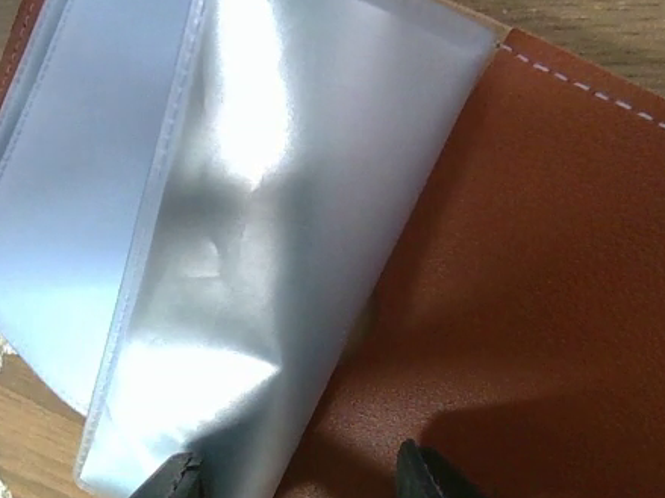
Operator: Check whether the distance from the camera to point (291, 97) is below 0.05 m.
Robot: No.
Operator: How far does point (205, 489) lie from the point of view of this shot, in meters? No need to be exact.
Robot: 0.09 m.
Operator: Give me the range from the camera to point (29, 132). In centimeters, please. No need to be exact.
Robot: 12 cm.
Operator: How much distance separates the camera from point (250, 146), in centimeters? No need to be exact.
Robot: 8 cm.
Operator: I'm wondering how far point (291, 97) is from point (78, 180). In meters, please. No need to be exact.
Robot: 0.06 m.
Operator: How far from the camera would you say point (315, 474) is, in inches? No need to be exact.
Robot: 4 in.
